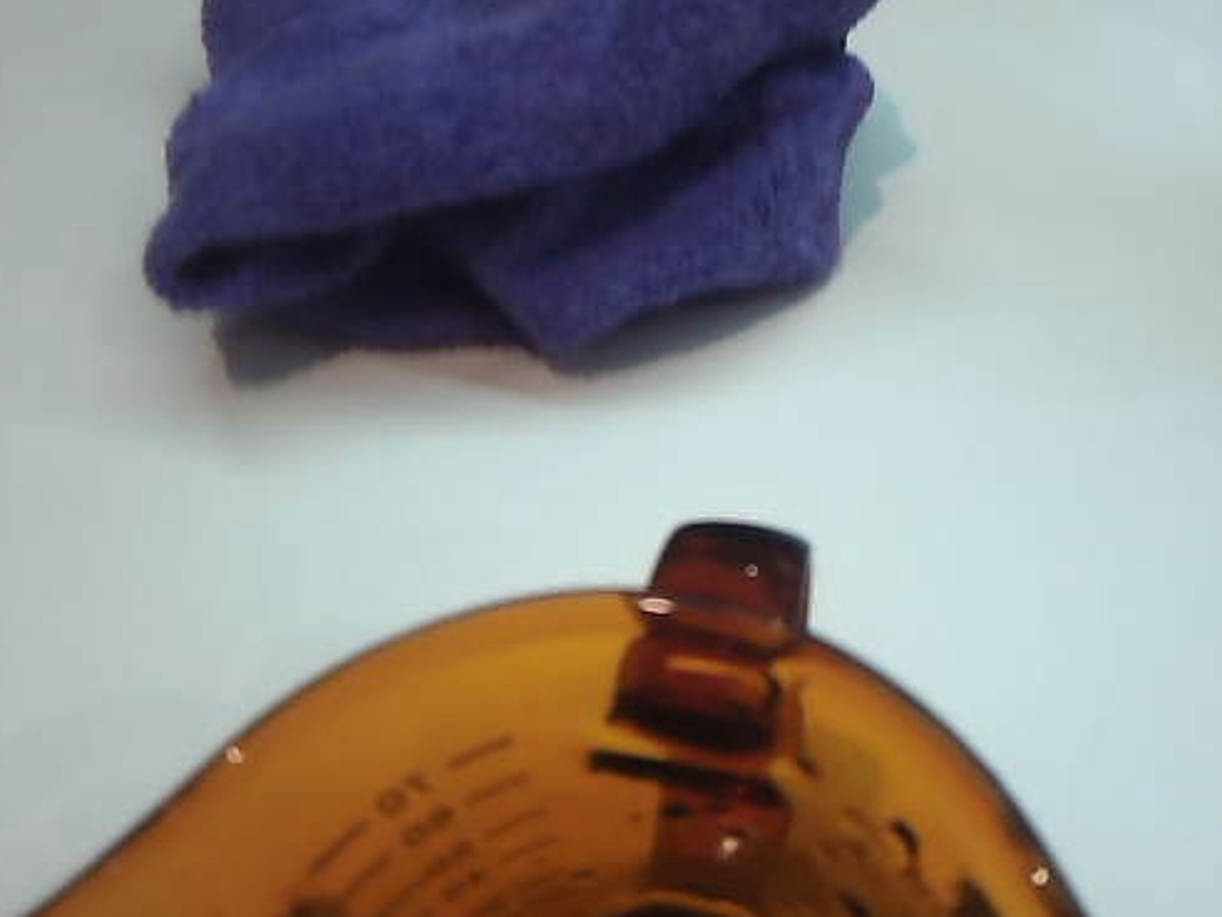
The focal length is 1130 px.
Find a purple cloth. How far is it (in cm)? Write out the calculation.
Position in the image: (480, 125)
Endpoints: (177, 124), (858, 124)
Size in pixels = 858 - 177 = 681 px
True size ≈ 12.3 cm
Depth = focal length × true size / size in pixels = 1130 × 12.3 / 681 = 20.4 cm
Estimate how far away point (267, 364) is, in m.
0.210
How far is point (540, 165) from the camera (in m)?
0.187
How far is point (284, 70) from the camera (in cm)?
21.3
